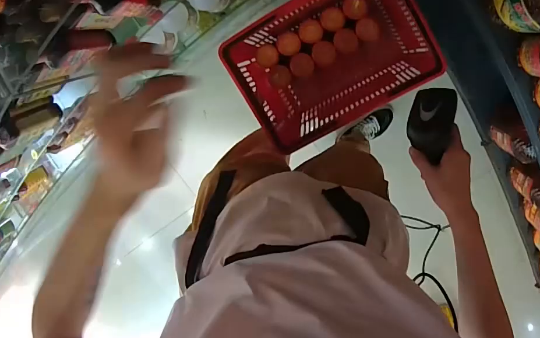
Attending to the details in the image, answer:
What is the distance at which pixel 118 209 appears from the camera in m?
0.297

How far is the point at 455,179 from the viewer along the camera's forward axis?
455mm

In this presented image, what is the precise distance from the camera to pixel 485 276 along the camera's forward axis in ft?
1.407

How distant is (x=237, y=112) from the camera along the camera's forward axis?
1.694 meters

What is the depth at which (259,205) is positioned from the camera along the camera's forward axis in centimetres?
50.5

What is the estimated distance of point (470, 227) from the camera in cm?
44.2

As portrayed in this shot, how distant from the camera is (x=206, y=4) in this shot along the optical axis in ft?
2.897

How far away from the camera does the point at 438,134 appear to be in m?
0.471

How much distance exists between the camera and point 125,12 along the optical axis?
587mm
